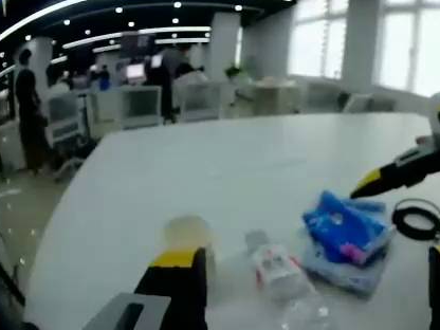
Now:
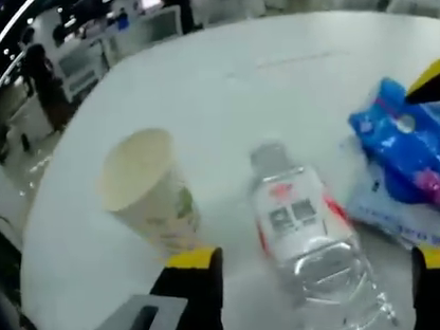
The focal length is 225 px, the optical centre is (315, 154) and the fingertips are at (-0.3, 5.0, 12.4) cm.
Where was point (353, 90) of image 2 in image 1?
[306, 193]
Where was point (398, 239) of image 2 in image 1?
[330, 280]
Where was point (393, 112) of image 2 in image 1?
[330, 211]
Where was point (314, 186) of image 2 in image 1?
[283, 251]
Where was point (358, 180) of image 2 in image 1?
[307, 250]
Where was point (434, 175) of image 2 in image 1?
[351, 246]
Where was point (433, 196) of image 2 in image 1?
[351, 257]
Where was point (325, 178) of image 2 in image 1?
[288, 247]
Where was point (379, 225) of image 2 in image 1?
[317, 273]
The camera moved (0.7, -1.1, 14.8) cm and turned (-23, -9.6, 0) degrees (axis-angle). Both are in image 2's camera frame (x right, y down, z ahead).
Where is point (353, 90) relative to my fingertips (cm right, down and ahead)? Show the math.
Same point in image 1: (306, 193)
Lens distortion: too large to triangulate
Depth by eye ≈ 32.6 cm
Right of the camera ≈ 5.7 cm
Down from the camera ≈ -9.7 cm
Offset = (right, down, depth) - fingertips = (5.7, -9.7, 32.6) - (-0.3, 5.0, 12.4) = (6.0, -14.7, 20.2) cm
Would the fingertips close on that exact spot? no
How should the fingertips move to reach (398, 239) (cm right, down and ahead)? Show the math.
Same point in image 1: (330, 280)
Lens distortion: too large to triangulate
Depth by eye ≈ 14.3 cm
Right of the camera ≈ 5.8 cm
Down from the camera ≈ 6.0 cm
Offset = (right, down, depth) - fingertips = (5.8, 6.0, 14.3) - (-0.3, 5.0, 12.4) = (6.1, 1.0, 1.9) cm
Would the fingertips close on that exact spot? no
